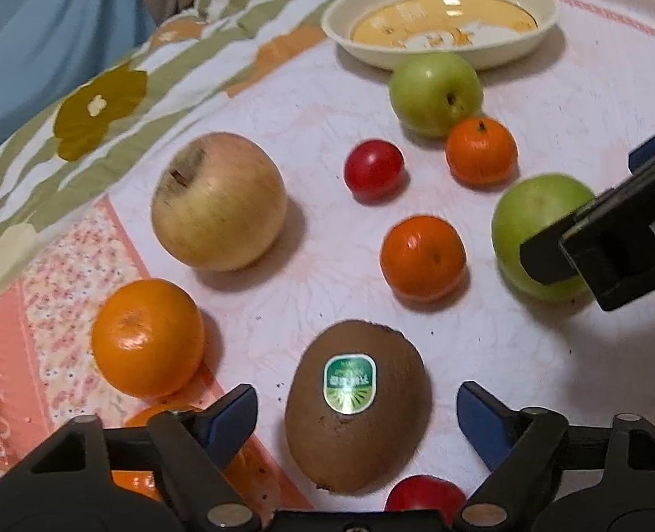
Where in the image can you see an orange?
(136, 483)

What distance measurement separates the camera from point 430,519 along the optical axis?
59 millimetres

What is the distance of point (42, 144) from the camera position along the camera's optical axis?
825 millimetres

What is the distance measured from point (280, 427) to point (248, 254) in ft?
0.28

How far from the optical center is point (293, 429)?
0.472ft

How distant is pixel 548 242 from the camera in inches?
4.89

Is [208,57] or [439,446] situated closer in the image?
[439,446]

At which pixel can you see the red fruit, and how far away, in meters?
(424,493), 0.128 meters

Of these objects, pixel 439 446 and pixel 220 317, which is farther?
pixel 220 317

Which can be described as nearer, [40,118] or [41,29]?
[40,118]

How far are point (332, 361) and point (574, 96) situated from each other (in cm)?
24.5

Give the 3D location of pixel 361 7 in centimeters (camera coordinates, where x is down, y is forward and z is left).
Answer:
(-24.9, 35.9, -2.8)

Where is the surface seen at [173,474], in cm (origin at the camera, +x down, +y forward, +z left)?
(4.0, 7.3, 3.1)

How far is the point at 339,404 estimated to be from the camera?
138mm

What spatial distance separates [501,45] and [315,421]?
25.2 centimetres

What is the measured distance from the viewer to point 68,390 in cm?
22.5

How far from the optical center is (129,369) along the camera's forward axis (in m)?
0.17

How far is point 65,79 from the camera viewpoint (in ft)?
3.79

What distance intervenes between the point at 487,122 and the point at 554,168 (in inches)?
1.95
